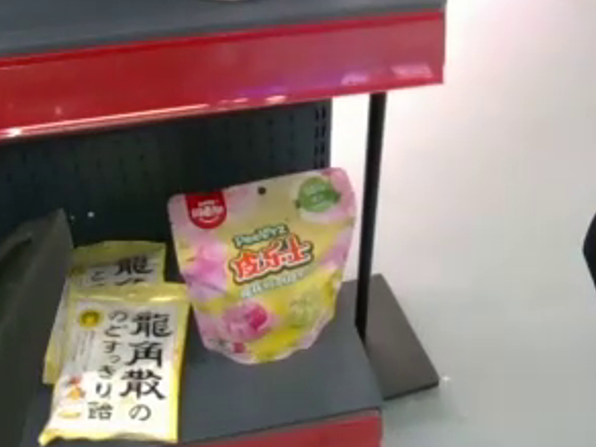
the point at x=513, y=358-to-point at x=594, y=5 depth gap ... 1.15 m.
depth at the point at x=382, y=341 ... 1.35 m.
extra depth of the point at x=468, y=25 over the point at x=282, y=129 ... 1.56 m.
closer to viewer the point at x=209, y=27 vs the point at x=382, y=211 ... The point at x=209, y=27.
